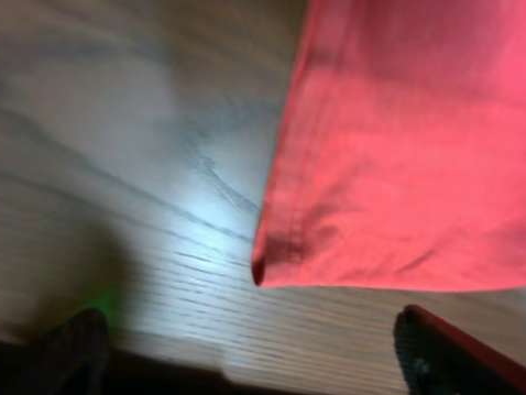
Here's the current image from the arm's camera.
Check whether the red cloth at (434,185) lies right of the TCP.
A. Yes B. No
A
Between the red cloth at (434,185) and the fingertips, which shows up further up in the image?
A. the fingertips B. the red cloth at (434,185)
B
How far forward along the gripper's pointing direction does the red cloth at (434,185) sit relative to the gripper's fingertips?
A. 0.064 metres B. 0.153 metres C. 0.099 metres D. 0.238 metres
C
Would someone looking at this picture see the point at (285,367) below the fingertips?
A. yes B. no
A
